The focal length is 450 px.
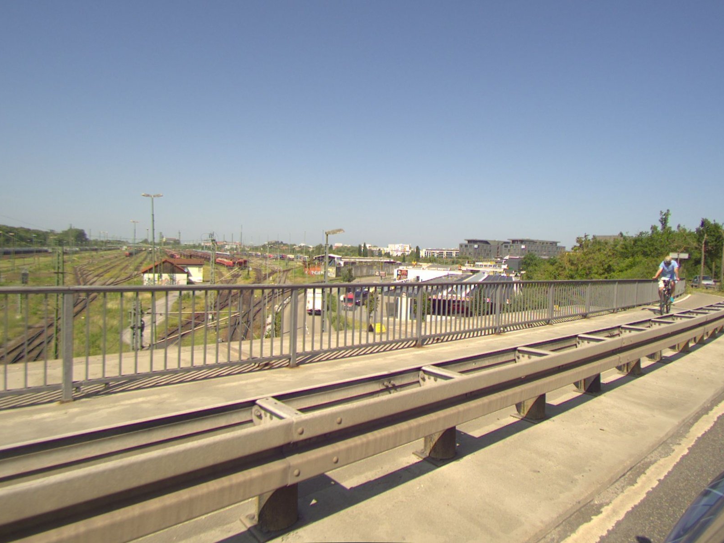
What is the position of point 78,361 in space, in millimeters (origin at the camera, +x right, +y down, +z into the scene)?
(-22993, 6998, 36253)

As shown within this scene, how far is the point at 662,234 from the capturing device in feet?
205

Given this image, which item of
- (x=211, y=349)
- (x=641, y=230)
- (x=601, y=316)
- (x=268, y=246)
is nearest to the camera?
(x=601, y=316)

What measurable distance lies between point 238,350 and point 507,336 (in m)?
38.6

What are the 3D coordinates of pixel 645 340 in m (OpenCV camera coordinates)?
(3.28, 0.77, 5.25)

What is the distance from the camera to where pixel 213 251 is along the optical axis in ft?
173

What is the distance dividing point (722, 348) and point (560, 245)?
990 inches

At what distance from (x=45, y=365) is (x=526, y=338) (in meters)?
39.2

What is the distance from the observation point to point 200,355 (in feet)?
133

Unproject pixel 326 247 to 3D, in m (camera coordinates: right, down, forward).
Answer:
(-1.51, -0.96, 18.92)

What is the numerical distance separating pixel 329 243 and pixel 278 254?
59.0m

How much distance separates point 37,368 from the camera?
1368 inches

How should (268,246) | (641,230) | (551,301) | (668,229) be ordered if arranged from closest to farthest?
(551,301)
(268,246)
(668,229)
(641,230)

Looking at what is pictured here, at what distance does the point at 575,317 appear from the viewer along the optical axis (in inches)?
460

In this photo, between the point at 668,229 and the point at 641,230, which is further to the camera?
the point at 641,230

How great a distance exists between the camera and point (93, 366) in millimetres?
36474

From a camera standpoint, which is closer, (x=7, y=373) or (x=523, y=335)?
(x=523, y=335)

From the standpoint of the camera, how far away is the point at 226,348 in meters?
44.3

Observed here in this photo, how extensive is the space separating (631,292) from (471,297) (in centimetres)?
940

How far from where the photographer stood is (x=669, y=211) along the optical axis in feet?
203

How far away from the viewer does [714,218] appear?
71836 mm

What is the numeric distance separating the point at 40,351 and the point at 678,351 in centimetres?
4828
